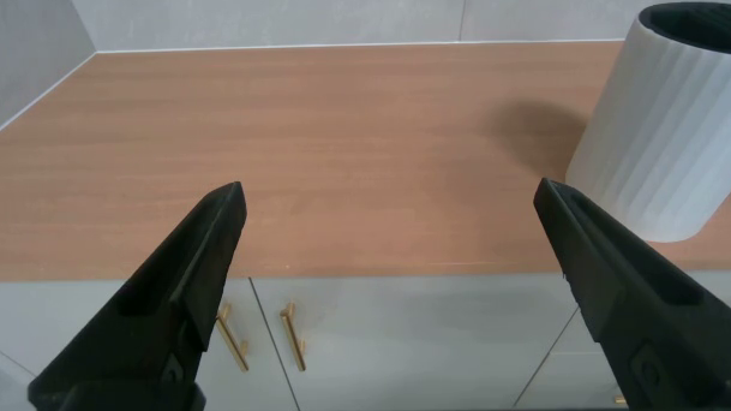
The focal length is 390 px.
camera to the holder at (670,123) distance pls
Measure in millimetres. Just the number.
346
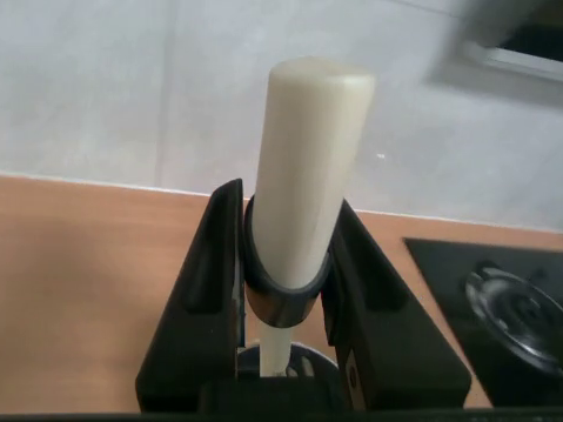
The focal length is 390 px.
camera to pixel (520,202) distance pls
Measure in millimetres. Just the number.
874
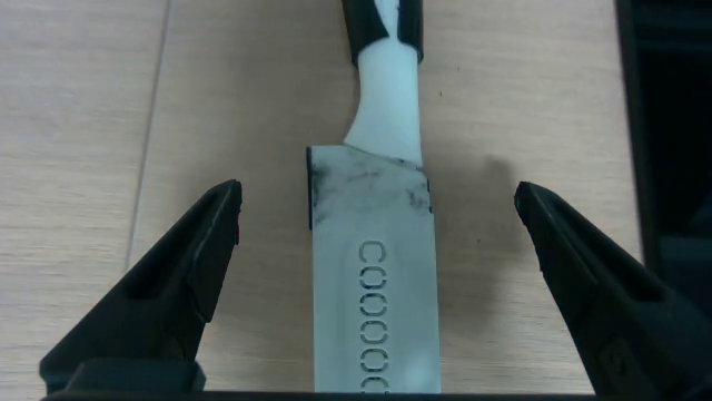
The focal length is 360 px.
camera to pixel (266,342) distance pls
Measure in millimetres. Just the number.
135
